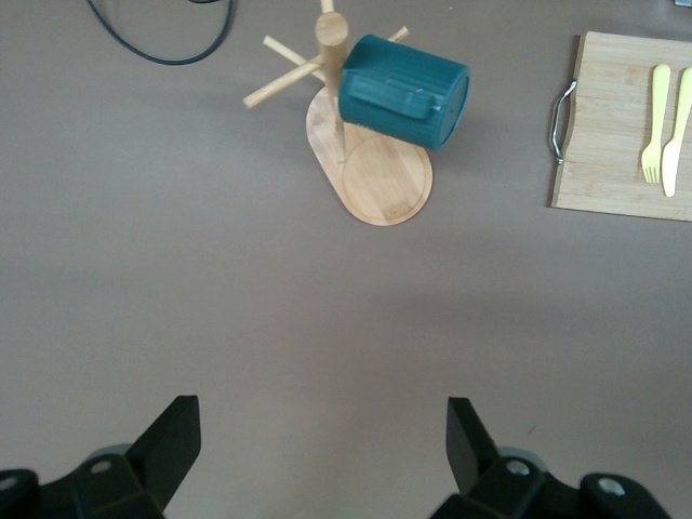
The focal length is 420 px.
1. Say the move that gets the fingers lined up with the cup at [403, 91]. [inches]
Right by 2.2 in / up by 7.4 in
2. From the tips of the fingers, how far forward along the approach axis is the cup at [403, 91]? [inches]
Around 7.8 in
